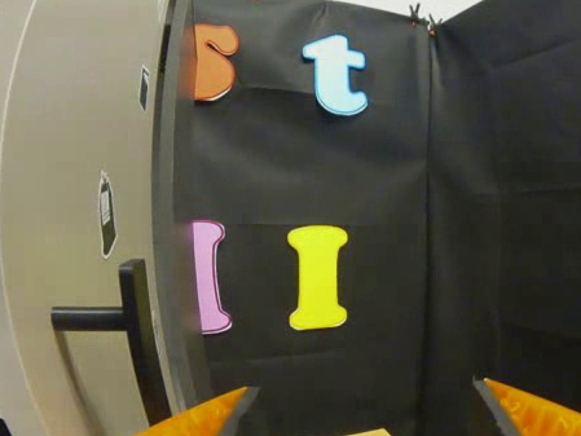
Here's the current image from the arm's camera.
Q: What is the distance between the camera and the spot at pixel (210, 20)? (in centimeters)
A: 98.6 centimeters.
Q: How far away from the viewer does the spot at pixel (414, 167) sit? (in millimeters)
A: Close to 1116 millimeters.
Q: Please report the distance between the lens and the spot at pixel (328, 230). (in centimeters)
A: It's 106.1 centimeters away.
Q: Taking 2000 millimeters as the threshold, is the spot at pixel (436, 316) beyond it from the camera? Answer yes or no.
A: No
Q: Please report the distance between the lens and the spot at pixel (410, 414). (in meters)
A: The camera is 1.109 meters from the spot at pixel (410, 414).
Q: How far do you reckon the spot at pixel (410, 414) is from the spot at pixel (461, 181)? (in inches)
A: About 31.7 inches apart.
